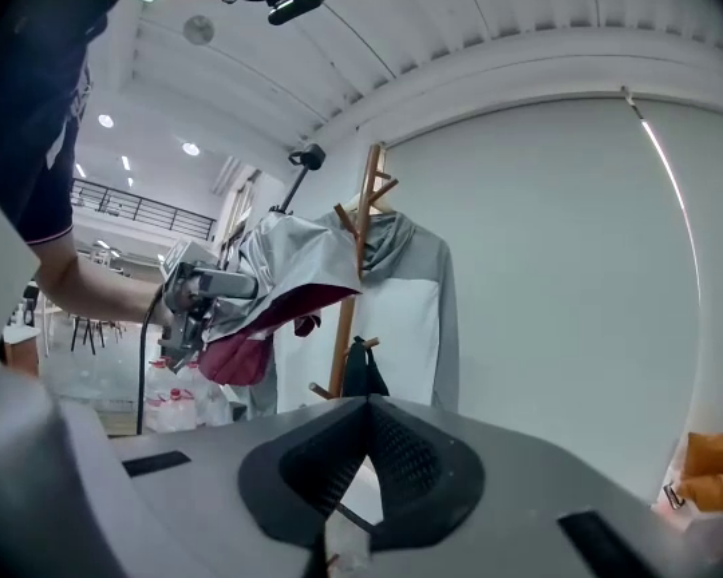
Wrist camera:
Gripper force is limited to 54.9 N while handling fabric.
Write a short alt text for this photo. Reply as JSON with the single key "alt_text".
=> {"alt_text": "Wrist camera view of a gripper in a bright room, with clothing on a wooden stand and a person handling silver and maroon fabric."}
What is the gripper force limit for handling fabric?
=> 54.9 N
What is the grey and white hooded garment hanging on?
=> A wooden coat stand
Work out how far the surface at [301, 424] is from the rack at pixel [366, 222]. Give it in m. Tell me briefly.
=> Estimated: 0.482 meters.
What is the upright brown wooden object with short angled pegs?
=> A coat stand
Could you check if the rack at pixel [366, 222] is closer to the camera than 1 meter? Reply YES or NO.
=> YES
